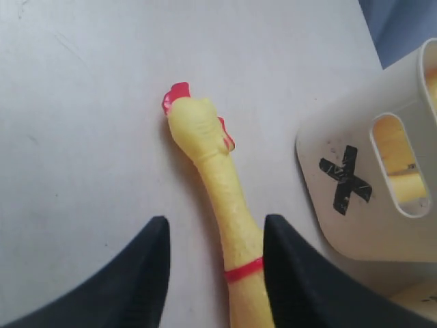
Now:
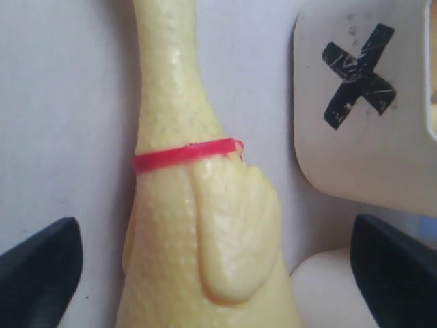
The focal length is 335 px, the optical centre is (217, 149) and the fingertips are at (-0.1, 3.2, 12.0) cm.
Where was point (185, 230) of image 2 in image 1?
[268, 311]
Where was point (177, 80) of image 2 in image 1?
[239, 222]
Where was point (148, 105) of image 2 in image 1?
[226, 240]
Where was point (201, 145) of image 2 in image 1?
[262, 257]
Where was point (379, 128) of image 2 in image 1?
[370, 211]
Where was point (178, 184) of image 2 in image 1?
[257, 284]
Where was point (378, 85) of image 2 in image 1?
[360, 183]
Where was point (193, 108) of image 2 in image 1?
[252, 236]
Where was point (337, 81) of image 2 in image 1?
[334, 183]
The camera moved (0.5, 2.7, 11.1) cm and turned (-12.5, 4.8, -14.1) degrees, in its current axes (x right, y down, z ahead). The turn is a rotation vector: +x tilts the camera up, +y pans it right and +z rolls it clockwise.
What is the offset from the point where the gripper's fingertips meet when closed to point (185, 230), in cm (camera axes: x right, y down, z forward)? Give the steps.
Same point in image 1: (268, 311)
Lens distortion: small
Corrected for the turn = (268, 311) rotated by (12.5, -4.8, 14.1) degrees = (208, 232)
Shift in x = 208 - 185 = 23 px
Pixels from centre = 208 - 217 = -9 px
Depth = (focal length * move right - pixels from centre * move ahead) / shift = (335 * 0.5 - (-9) * 11.1) / 23 = (167.5 - (-99.9)) / 23 = 267.4 / 23 = 11.6 cm
Right of the camera = (x - centre x) * depth / focal length = (185 - 217) * 11.6 / 335 = -1.1 cm
Down from the camera = (y - centre y) * depth / focal length = (230 - 149) * 11.6 / 335 = 2.8 cm
Offset = (right, down, depth) - fingertips = (-1.1, 2.8, 11.6) - (-0.1, 3.2, 12.0) = (-1.0, -0.4, -0.4) cm
Between the fingers? yes
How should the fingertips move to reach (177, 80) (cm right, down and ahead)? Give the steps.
Same point in image 1: (239, 222)
Lens distortion: small
Corrected for the turn = (239, 222) rotated by (12.5, -4.8, 14.1) degrees = (202, 148)
Shift in y = 148 - 80 = 68 px
Pixels from centre = 148 - 149 = -1 px
Depth = (focal length * move down - pixels from centre * move ahead) / shift = (335 * 2.7 - (-1) * 11.1) / 68 = (904.5 - (-11.1)) / 68 = 915.6 / 68 = 13.5 cm
Right of the camera = (x - centre x) * depth / focal length = (177 - 217) * 13.5 / 335 = -1.6 cm
Down from the camera = (y - centre y) * depth / focal length = (80 - 149) * 13.5 / 335 = -2.8 cm
Offset = (right, down, depth) - fingertips = (-1.6, -2.8, 13.5) - (-0.1, 3.2, 12.0) = (-1.5, -6.0, 1.5) cm
Between the fingers? no
